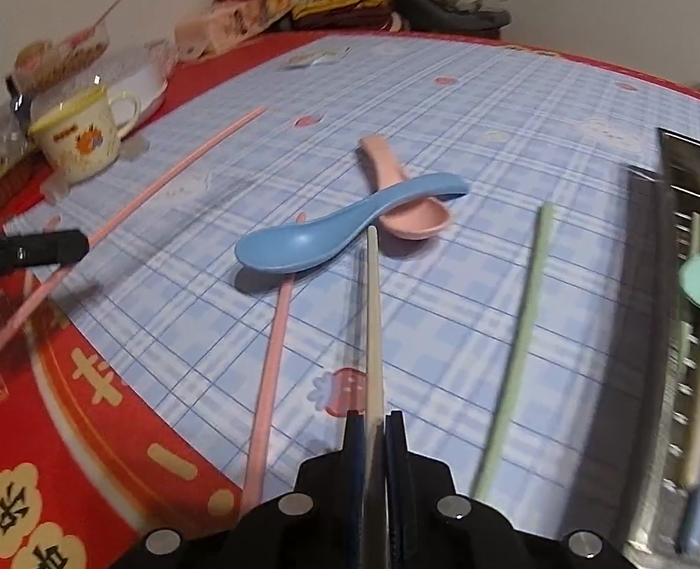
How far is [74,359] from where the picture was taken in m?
0.21

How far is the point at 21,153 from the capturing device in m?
0.44

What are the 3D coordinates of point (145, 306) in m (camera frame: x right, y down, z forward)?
(-0.123, 0.011, 0.236)

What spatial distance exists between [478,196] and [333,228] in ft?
0.32

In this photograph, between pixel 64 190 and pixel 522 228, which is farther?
pixel 64 190

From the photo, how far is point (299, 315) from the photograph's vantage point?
21.1cm

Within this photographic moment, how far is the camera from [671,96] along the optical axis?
1.230 feet

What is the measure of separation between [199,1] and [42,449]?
0.95 meters

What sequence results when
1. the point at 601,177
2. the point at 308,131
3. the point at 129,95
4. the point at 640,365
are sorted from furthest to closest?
the point at 129,95 > the point at 308,131 > the point at 601,177 > the point at 640,365

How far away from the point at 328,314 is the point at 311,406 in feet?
0.17

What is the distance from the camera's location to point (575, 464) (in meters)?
0.13

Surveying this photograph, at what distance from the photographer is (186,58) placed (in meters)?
0.74

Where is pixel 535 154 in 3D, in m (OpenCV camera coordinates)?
(0.138, -0.100, 0.292)

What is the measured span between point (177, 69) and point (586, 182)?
761mm

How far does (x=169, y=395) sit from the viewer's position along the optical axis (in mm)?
188

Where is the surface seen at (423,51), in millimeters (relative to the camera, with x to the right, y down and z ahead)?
(96, -322, 523)

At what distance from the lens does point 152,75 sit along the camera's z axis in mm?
486

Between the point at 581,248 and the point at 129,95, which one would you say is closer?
the point at 581,248

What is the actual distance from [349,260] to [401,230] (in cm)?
3.6

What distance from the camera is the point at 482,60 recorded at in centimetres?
47.6

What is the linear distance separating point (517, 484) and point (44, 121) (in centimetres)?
51.3

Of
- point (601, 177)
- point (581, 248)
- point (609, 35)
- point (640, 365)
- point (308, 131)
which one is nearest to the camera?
point (640, 365)

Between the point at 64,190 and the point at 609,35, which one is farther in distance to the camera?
the point at 609,35
